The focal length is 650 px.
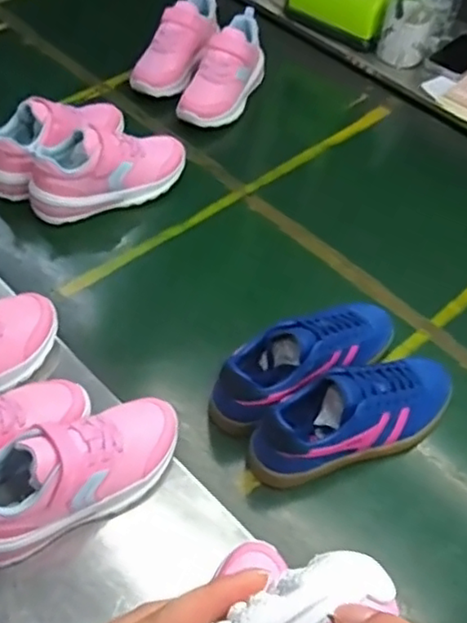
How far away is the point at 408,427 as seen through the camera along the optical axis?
2.365 feet

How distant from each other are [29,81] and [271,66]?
1.557 feet

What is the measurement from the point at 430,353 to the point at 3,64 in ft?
2.874

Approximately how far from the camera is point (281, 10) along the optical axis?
49.96 inches

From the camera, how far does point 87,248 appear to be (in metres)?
0.958

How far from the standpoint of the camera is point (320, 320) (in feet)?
2.453

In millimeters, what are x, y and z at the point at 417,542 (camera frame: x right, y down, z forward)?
(196, 246, 676)

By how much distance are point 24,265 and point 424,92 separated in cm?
72.3

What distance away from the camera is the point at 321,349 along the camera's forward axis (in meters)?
0.701

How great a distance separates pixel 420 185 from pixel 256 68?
1.105 ft

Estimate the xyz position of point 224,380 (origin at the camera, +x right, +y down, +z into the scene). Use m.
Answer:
(-0.009, 0.076, 0.702)

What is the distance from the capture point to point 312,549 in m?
0.669

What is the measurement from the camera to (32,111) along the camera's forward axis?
0.904 meters

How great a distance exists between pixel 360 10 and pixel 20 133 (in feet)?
2.093

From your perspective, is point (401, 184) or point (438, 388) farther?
point (401, 184)

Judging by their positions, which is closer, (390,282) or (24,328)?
(24,328)

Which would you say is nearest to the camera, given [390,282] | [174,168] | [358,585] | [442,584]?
[358,585]

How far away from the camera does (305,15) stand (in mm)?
1240

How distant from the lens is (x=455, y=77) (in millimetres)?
1160

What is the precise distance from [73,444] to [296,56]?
3.258 feet

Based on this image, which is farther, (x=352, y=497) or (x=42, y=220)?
(x=42, y=220)

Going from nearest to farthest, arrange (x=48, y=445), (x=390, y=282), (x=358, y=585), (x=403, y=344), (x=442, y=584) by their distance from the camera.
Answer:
(x=358, y=585), (x=48, y=445), (x=442, y=584), (x=403, y=344), (x=390, y=282)

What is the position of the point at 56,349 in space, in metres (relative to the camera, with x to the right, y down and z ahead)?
(-0.213, 0.045, 0.770)
